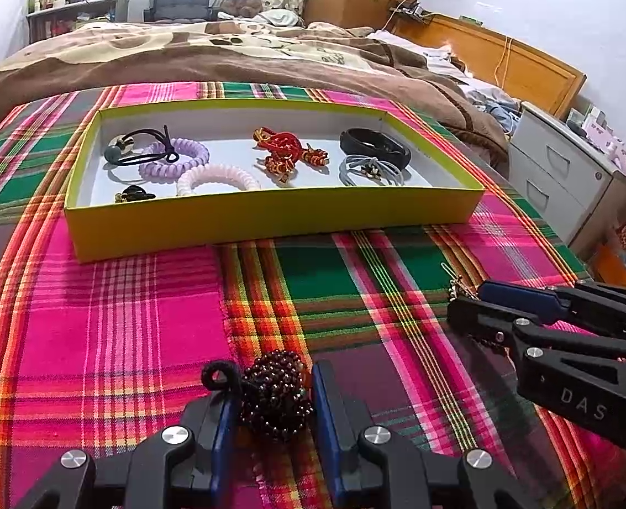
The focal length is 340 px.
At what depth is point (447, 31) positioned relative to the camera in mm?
1597

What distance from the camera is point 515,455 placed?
4.66 inches

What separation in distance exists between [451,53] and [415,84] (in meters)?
1.034

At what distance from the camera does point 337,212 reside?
19.2cm

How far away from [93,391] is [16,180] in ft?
0.646

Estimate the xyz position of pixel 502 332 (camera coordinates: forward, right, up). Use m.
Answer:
(0.137, 0.089, -0.034)

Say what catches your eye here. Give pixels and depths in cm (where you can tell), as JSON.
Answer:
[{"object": "brown blanket", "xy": [199, 56], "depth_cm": 73.2}, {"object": "dark beaded bracelet", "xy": [277, 404]}]

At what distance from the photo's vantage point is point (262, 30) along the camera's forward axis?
1216mm

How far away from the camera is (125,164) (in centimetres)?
20.4

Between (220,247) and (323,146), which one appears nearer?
(220,247)

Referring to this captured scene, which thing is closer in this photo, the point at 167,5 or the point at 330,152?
the point at 330,152

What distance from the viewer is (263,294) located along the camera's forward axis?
158mm

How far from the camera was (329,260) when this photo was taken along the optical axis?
0.187 metres

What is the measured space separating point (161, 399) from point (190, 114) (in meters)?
0.230

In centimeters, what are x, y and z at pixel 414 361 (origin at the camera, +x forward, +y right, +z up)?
(14.9, 4.8, -4.9)

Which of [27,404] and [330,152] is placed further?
[330,152]

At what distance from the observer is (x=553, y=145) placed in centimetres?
83.6

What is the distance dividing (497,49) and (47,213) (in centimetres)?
190.6
